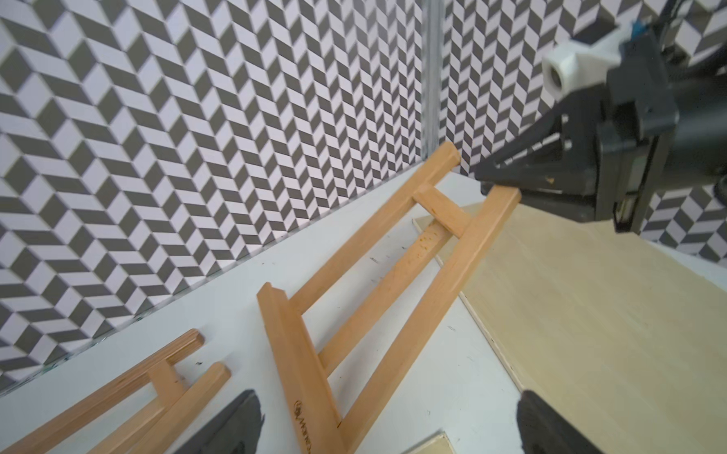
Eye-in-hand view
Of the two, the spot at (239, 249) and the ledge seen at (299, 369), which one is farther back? The spot at (239, 249)
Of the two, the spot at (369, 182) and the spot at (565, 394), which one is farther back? The spot at (369, 182)
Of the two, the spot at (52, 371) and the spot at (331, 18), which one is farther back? The spot at (331, 18)
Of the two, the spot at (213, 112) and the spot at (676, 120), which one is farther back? The spot at (213, 112)
